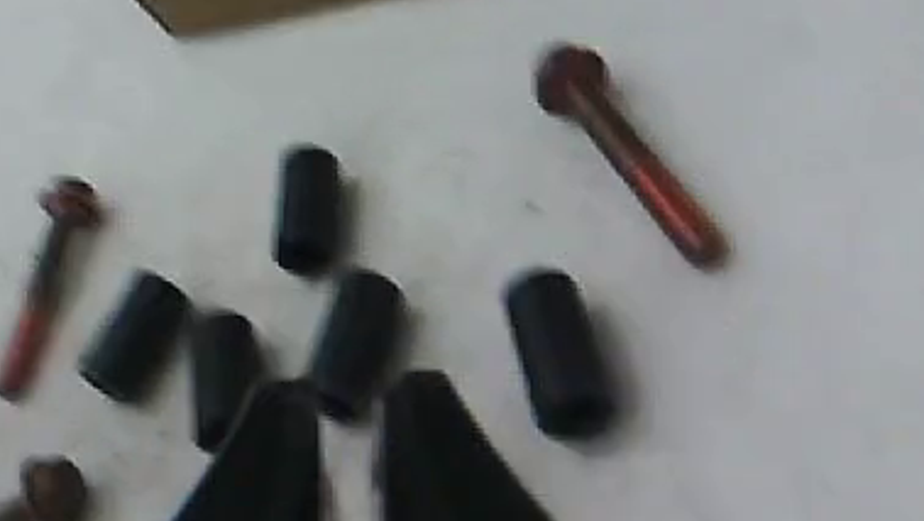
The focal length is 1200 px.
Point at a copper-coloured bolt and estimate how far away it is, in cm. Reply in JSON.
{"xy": [69, 199], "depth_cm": 40.3}
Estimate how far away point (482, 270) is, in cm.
30.7
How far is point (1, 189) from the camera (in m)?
0.455
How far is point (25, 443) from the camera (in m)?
0.353
